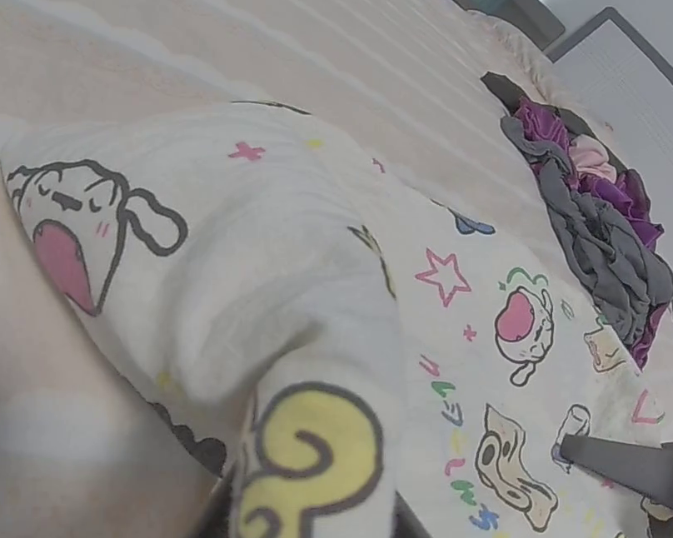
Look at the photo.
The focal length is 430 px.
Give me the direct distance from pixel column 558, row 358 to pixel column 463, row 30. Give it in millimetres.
Close to 947 millimetres.
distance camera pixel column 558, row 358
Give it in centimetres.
Depth: 22.6 centimetres.
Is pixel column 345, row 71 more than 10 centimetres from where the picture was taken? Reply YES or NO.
YES
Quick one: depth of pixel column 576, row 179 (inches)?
Estimated at 22.3 inches.
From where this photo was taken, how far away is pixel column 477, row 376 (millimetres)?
It's about 187 millimetres away.
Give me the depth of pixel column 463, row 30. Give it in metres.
It's 0.922 metres away.
